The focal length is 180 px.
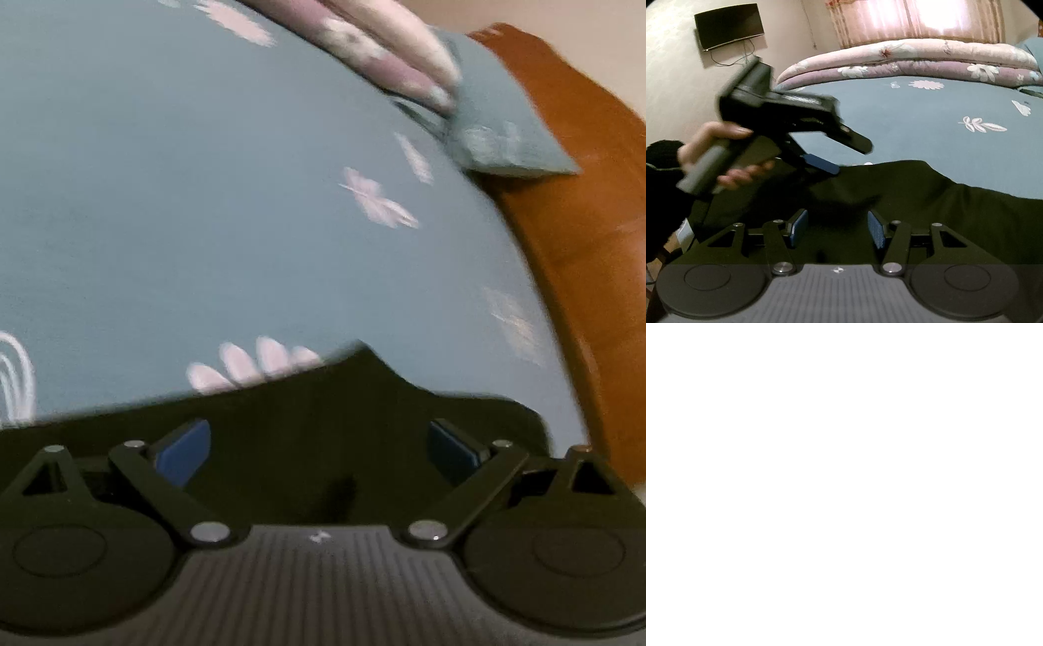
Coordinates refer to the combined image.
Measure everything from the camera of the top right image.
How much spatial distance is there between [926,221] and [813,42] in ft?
9.285

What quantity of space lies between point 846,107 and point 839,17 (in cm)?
241.8

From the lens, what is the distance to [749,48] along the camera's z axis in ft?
4.935

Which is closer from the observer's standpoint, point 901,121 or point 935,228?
point 935,228

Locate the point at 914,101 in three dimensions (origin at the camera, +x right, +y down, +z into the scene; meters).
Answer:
(0.232, -0.217, 0.510)

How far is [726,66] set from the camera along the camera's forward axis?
1.370 m

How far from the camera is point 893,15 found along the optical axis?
1624mm

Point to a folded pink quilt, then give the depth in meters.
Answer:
[906,61], 0.790 meters

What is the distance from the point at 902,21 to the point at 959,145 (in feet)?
7.545

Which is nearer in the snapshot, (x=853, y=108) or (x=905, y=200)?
(x=905, y=200)

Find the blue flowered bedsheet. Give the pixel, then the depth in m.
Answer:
(931, 116), 0.406 m

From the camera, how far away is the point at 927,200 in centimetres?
21.0

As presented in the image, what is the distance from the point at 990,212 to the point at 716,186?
1.001 ft

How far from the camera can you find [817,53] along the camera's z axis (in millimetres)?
2341

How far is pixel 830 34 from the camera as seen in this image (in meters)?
2.227

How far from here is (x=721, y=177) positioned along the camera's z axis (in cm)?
16.0

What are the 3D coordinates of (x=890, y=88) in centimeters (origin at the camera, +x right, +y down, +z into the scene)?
(20.6, -33.4, 67.6)

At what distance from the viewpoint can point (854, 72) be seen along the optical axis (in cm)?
96.6

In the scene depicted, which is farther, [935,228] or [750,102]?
[750,102]
